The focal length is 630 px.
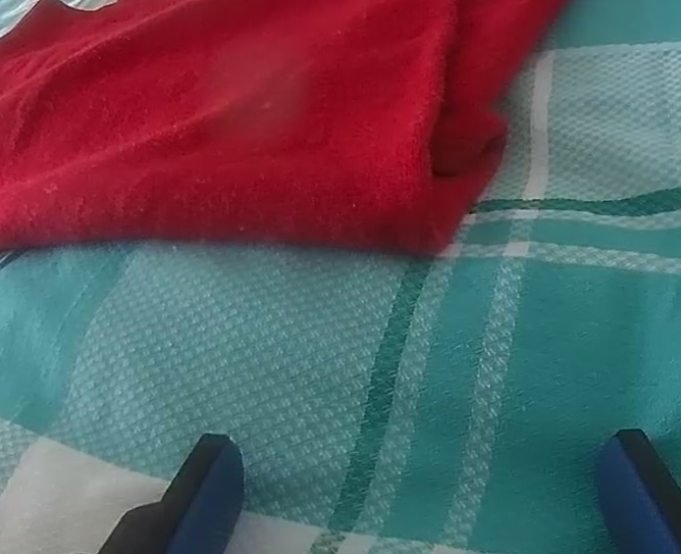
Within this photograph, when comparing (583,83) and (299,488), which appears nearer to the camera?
(299,488)

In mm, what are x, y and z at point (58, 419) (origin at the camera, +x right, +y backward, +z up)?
(-67, -134, -33)

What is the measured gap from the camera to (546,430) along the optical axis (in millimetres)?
98

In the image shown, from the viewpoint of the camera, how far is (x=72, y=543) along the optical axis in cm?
10.9

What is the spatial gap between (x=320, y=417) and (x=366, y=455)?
0.51 inches

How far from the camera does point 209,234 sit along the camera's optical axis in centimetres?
16.1

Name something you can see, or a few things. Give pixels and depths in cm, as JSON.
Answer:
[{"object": "sweater", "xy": [206, 132], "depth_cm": 17.8}]

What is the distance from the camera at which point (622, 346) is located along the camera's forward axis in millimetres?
105

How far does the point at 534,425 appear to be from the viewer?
0.325ft

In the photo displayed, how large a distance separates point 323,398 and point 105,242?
3.76 inches

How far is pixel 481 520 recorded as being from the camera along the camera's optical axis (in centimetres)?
9.0

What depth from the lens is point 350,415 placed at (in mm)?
113

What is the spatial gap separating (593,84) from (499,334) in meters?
0.101

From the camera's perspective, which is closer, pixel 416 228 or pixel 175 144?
pixel 416 228

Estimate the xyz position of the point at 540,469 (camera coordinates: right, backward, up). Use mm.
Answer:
(31, -93, -31)

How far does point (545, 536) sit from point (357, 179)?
93 millimetres

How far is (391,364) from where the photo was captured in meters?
0.118

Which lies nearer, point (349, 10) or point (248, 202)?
point (248, 202)
